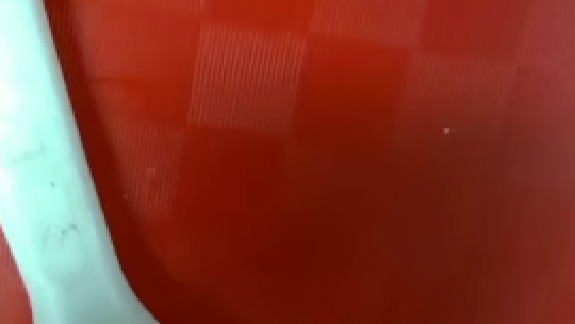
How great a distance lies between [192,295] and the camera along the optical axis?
0.09 meters

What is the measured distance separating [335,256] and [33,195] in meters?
0.04

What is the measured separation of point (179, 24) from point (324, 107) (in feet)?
0.07

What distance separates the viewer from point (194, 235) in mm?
86

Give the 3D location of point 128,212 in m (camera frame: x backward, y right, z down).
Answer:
(-0.084, -0.020, 0.006)

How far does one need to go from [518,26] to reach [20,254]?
0.07 meters

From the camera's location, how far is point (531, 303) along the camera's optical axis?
95mm

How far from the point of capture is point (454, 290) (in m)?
0.09

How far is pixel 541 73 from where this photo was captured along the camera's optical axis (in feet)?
0.29

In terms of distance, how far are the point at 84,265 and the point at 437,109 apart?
0.152ft

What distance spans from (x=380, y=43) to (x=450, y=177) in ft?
0.06

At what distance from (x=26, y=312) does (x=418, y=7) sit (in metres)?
0.06

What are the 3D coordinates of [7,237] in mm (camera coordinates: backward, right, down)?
(-81, -34, 9)

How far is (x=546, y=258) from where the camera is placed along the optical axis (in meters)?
0.09

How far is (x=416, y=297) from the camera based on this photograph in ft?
0.30

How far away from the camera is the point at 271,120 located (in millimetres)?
84

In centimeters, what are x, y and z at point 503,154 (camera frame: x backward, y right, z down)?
(-9.0, 2.6, -0.1)

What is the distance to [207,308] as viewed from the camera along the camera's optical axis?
89 mm
